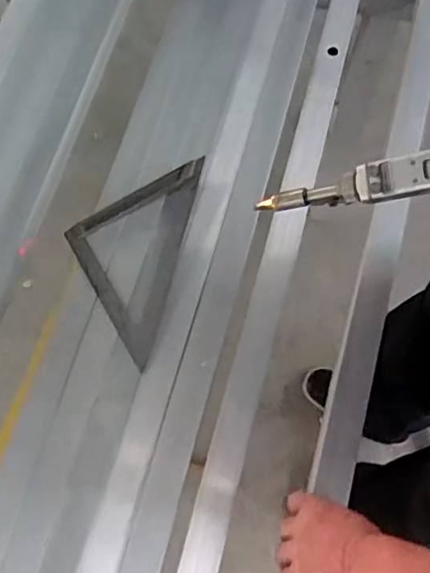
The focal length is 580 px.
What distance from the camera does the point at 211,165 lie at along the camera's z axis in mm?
746

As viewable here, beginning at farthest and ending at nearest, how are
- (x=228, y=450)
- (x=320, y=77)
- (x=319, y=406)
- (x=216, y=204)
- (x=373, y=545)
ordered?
(x=319, y=406) > (x=320, y=77) > (x=216, y=204) > (x=228, y=450) > (x=373, y=545)

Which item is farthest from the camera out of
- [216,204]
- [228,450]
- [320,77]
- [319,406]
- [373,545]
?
[319,406]

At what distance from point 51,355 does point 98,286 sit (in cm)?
10.4

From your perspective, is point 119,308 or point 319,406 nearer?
point 119,308

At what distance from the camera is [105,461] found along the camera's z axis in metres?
0.664

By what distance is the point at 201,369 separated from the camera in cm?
68.3

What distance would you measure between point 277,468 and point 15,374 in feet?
1.980

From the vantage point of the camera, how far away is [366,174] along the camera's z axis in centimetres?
50.0

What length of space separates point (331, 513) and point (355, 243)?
757 millimetres

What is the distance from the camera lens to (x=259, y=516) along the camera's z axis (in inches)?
48.30

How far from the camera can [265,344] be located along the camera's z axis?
27.47 inches

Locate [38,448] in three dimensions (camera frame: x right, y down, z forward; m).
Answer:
(-0.207, 0.190, 0.671)

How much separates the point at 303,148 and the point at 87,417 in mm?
458

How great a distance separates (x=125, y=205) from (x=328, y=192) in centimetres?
29.4

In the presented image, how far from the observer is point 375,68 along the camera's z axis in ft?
3.669

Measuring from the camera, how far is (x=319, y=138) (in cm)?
81.1

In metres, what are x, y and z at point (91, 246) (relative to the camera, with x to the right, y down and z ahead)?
(-0.155, -0.050, 0.719)

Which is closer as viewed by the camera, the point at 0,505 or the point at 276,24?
the point at 0,505

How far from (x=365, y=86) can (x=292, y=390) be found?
2.141 ft

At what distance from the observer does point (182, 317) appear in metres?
0.695

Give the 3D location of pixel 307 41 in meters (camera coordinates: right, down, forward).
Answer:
(0.133, -0.353, 0.835)

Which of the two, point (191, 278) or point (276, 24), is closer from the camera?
point (191, 278)
